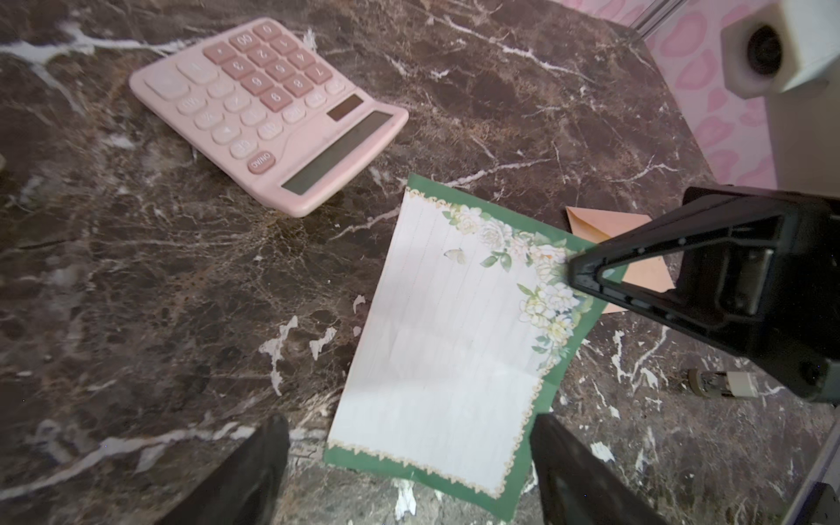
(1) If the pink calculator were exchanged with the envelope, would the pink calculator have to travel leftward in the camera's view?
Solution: No
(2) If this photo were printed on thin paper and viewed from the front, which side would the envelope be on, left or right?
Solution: Right
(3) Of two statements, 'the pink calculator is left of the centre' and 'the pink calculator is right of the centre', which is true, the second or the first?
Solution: The first
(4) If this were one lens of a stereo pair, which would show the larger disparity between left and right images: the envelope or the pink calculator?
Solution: The pink calculator
